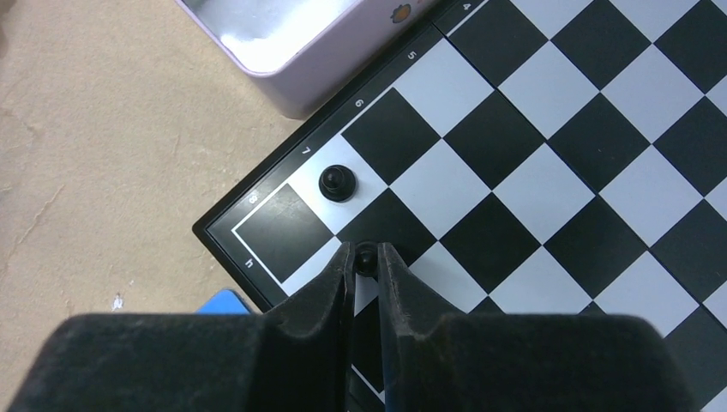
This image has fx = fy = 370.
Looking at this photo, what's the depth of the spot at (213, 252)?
Roughly 16 cm.
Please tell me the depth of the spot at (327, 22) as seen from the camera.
It's 18 cm away.
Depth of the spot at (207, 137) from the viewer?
That's 18 cm.
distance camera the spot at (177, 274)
Its depth is about 18 cm.
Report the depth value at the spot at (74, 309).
Maybe 18 cm.
